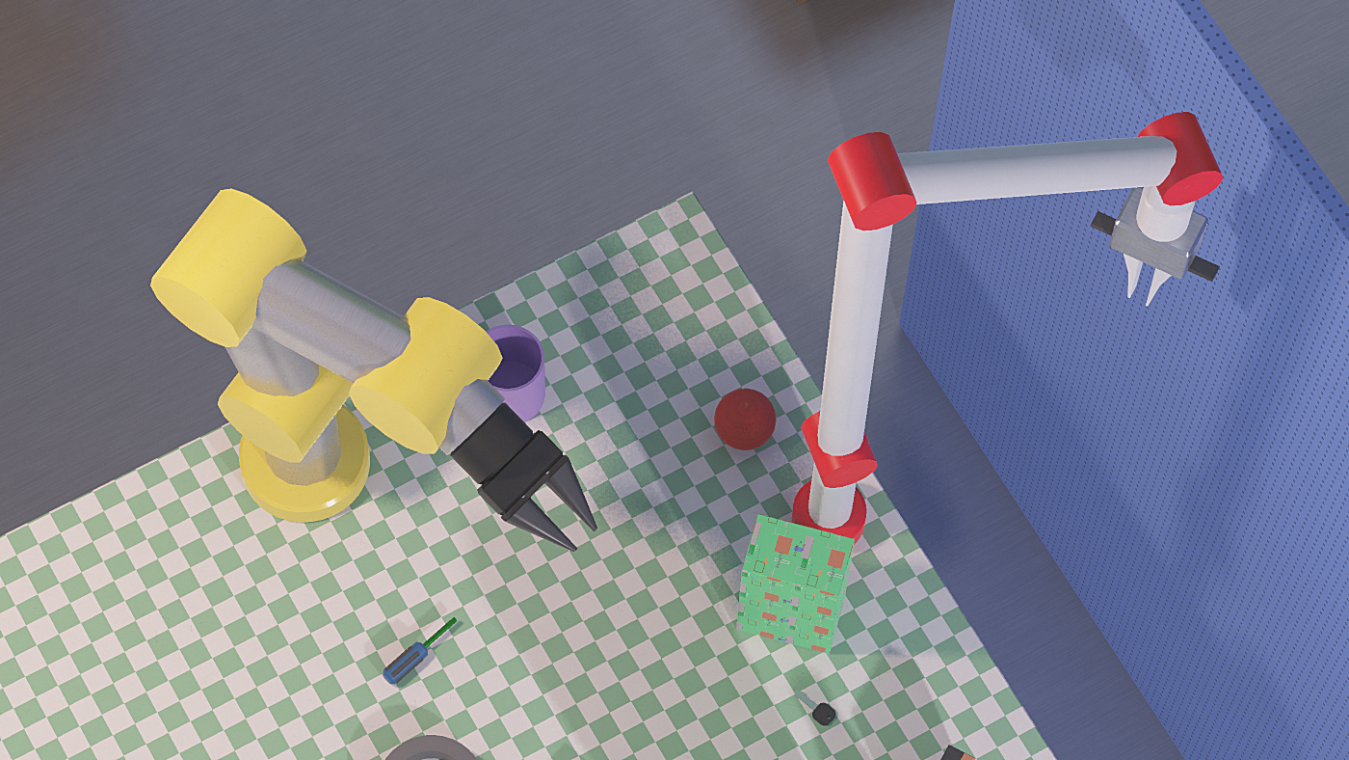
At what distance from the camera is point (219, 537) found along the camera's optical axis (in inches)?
154.05

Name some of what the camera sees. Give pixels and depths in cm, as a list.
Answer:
- key [817,709]: 384.3 cm

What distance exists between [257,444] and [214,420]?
37.38 inches

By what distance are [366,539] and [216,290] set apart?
473 mm

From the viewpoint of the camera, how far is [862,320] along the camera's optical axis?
3.44 meters

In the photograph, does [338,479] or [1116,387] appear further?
[1116,387]

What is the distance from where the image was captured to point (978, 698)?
12.646ft

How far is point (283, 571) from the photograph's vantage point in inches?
153.48

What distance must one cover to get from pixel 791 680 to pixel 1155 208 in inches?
27.63

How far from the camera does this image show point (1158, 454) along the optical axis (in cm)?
414.4

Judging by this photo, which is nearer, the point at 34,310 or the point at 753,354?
the point at 753,354

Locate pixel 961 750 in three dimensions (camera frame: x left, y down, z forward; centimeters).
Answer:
(-28.9, 37.3, 375.2)

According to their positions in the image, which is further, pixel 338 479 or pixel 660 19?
pixel 660 19

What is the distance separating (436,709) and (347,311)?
487mm

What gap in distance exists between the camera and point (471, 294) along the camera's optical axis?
481.0cm

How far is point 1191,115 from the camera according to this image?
339.2 centimetres

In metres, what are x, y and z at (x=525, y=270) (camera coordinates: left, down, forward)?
(0.193, -0.142, 4.826)

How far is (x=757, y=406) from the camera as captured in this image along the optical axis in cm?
392.3
